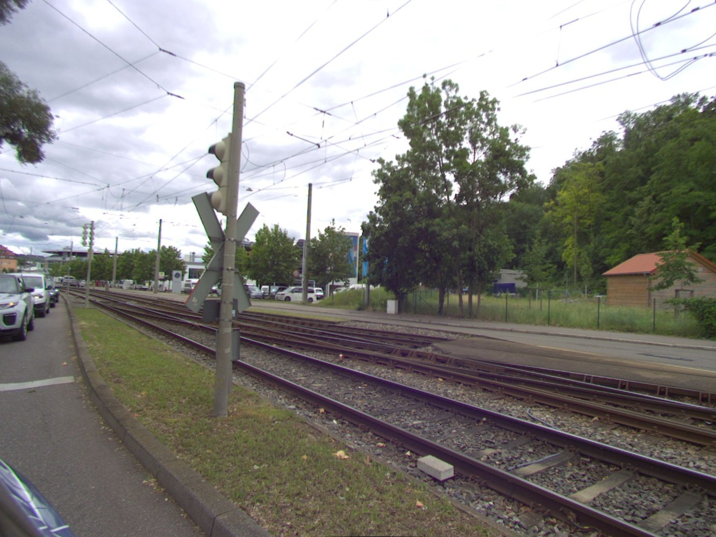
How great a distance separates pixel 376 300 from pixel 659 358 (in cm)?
3151

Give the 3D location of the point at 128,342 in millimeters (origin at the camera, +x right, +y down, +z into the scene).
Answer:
(-5066, 1583, 10134)

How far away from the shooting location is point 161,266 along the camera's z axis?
252 feet

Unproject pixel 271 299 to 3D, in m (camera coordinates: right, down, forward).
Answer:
(-9.60, 3.35, 50.21)

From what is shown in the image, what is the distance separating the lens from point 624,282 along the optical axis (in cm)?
3498

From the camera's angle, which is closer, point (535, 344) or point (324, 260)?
point (535, 344)

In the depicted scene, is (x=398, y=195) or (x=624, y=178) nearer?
(x=398, y=195)

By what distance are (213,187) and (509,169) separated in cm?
2326

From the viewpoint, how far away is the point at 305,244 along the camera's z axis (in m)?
42.2

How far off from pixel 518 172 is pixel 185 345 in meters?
20.7

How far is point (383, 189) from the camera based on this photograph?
28.0m

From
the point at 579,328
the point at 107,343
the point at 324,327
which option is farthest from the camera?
the point at 579,328

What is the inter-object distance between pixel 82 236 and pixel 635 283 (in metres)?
37.3

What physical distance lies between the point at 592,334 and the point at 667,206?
42659 millimetres

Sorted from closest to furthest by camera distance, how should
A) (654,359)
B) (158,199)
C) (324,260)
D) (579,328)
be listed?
(654,359) → (579,328) → (158,199) → (324,260)

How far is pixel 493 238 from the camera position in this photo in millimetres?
26569

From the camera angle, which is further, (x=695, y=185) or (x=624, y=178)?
(x=624, y=178)

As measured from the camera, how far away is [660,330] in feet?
63.8

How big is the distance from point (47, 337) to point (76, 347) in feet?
10.8

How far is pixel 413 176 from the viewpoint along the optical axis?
1135 inches

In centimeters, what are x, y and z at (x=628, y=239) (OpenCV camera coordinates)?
(3887, -408, 6244)

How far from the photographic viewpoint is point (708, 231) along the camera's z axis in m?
48.3

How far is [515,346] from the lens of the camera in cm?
1243
